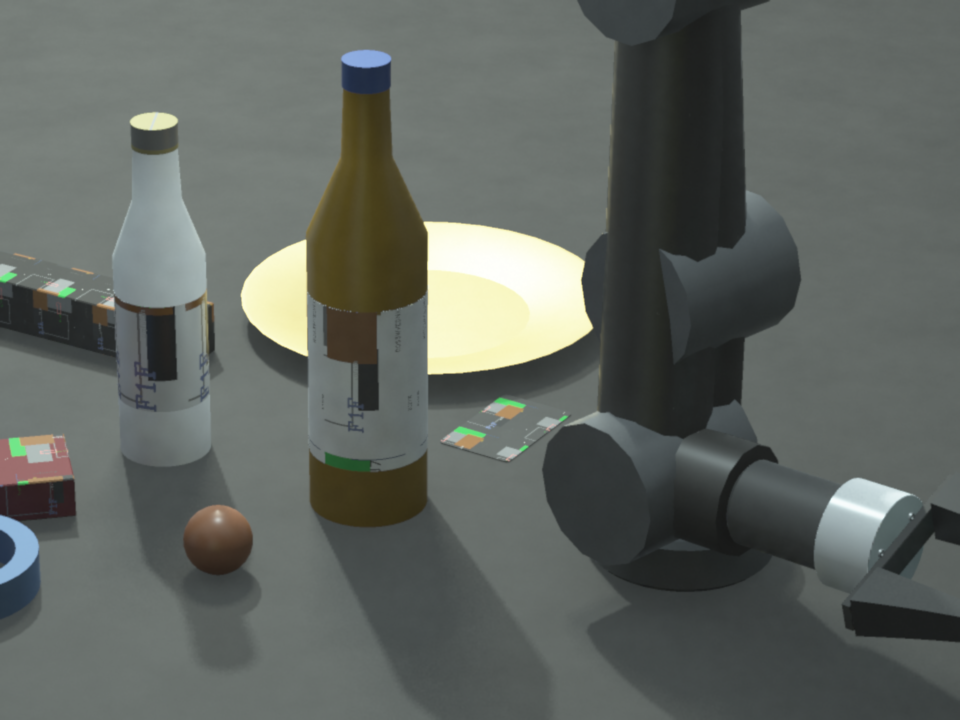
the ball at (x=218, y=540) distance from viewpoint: 1.90 m.
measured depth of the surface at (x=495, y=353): 2.19 m.
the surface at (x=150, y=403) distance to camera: 2.03 m.
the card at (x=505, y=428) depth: 2.10 m.
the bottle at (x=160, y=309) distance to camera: 2.00 m.
